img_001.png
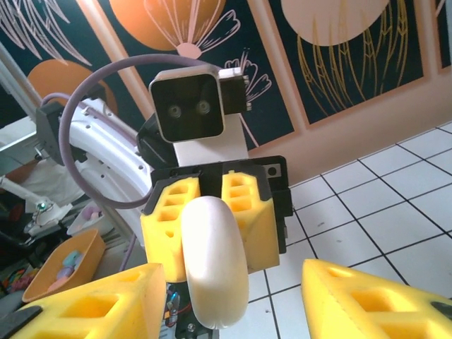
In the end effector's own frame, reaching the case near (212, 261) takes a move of 0.3 inches to the left, 0.1 inches up and 0.2 inches forward.
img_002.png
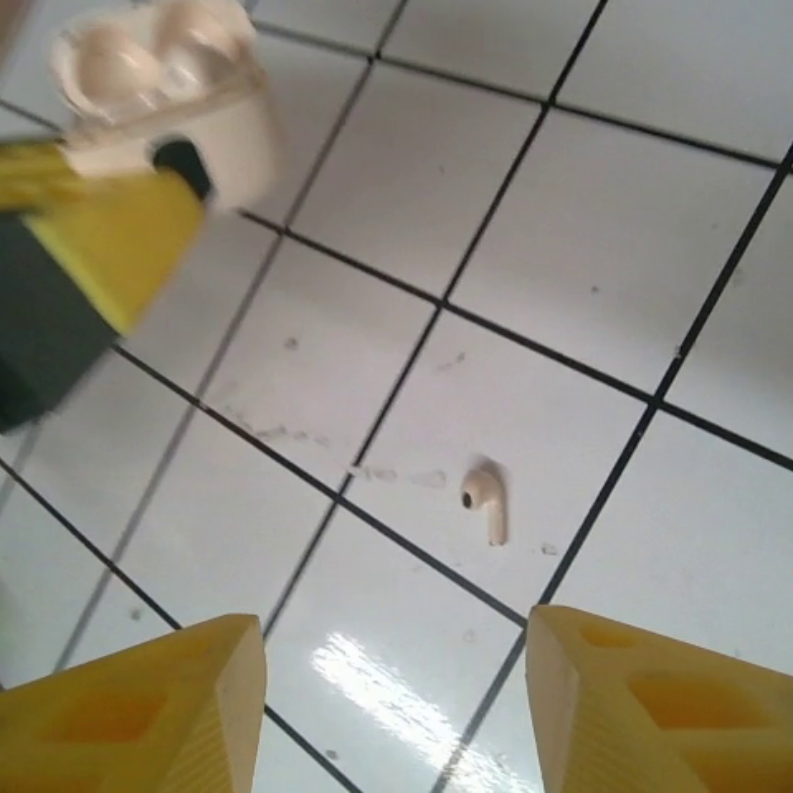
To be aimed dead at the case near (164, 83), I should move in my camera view up.
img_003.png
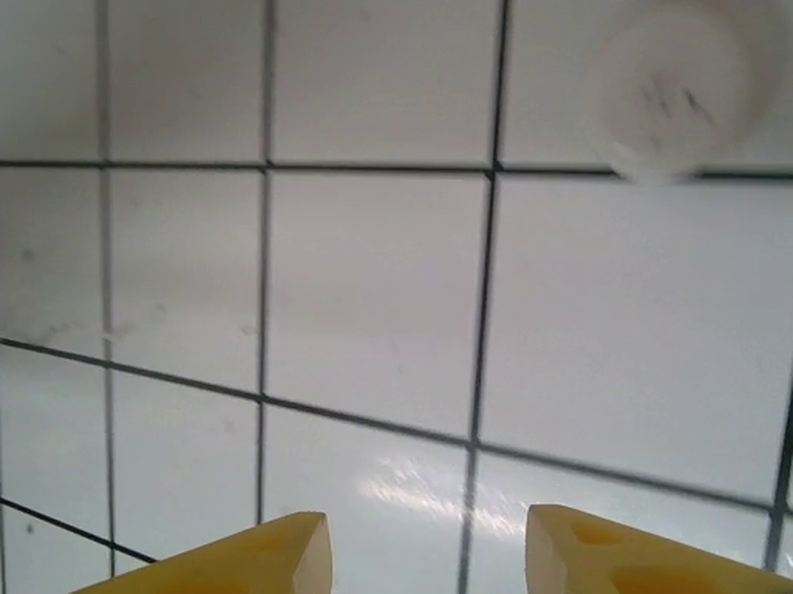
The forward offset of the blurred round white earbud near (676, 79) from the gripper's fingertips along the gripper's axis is 4.3 inches.
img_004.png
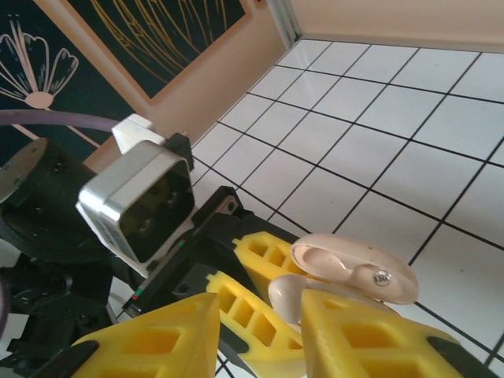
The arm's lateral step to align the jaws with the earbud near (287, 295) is 0.5 inches to the right.
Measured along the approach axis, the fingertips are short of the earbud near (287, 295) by 0.9 inches.
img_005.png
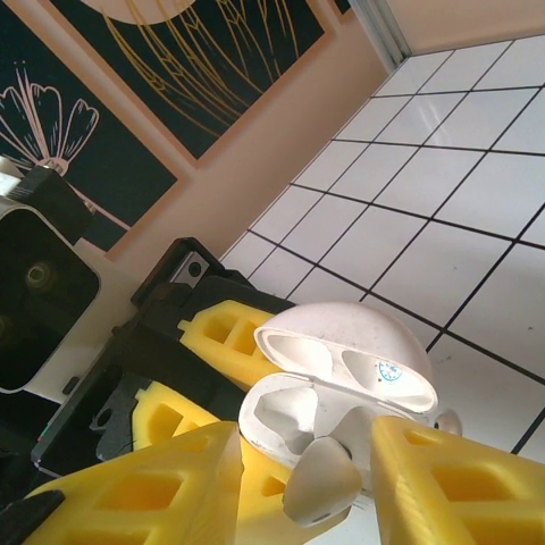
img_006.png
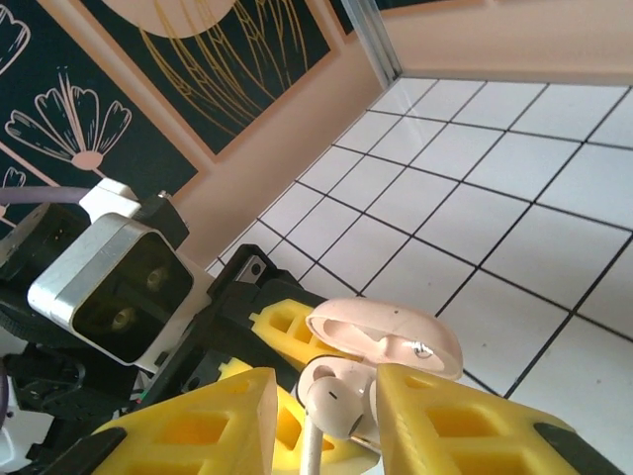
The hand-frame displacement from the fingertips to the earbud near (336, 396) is 0.2 inches to the right, 0.9 inches down and 0.7 inches forward.
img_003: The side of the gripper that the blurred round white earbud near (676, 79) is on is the right.
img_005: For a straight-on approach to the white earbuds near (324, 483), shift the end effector 0.2 inches to the right and 0.3 inches down.
